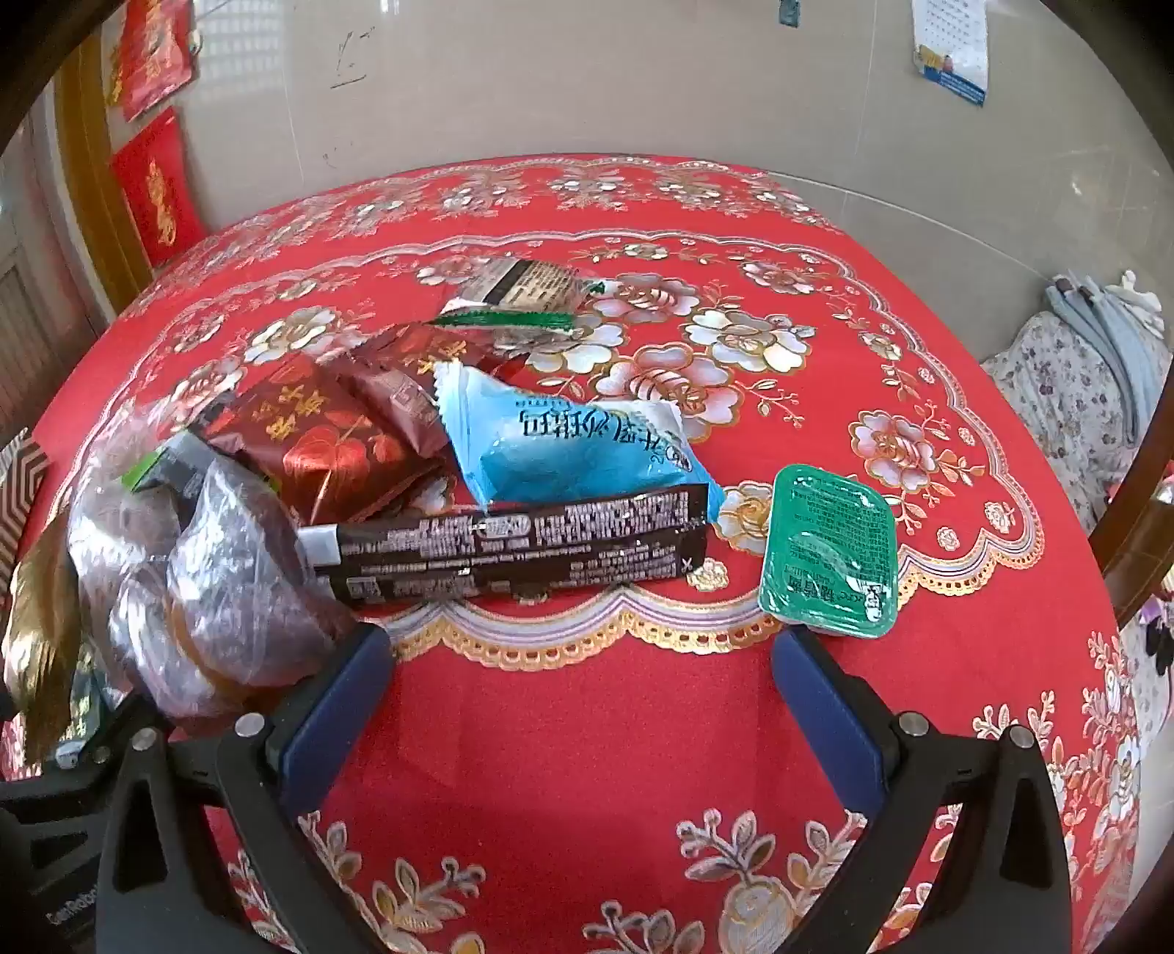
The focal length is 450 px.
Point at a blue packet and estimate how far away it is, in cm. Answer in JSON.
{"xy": [523, 448], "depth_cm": 10.7}
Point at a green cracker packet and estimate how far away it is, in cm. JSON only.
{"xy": [829, 568], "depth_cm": 10.8}
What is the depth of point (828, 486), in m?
0.124
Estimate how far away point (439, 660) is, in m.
0.111
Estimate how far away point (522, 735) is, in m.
0.100
